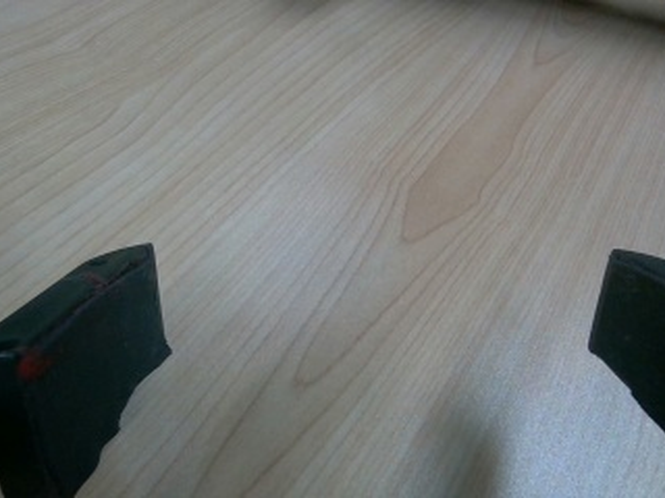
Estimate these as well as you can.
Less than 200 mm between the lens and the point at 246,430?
Yes.
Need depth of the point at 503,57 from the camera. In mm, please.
That's 217 mm.
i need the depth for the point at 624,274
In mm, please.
I'd say 82 mm.
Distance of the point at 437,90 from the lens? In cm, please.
Estimated at 20.0 cm.
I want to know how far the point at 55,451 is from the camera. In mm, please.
Estimated at 61 mm.
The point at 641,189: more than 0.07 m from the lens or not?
Yes.
